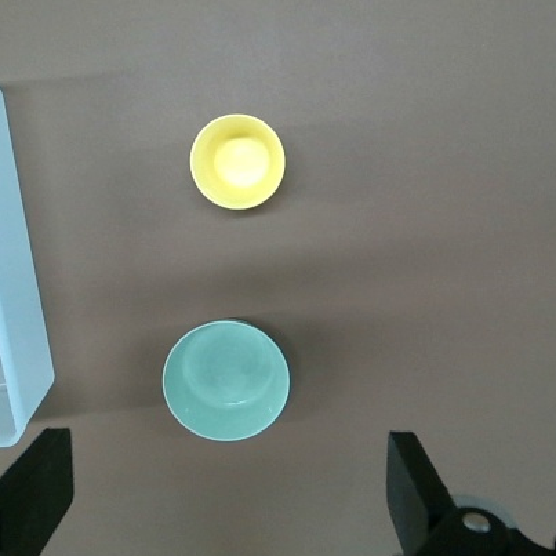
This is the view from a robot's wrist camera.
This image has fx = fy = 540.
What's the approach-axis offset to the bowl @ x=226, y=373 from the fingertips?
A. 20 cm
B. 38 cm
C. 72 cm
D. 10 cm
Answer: B. 38 cm
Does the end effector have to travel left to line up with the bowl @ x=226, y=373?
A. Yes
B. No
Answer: A. Yes
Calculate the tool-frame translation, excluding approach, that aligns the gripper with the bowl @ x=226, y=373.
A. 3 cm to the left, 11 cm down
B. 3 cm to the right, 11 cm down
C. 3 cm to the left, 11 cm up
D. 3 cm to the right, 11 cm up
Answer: A. 3 cm to the left, 11 cm down
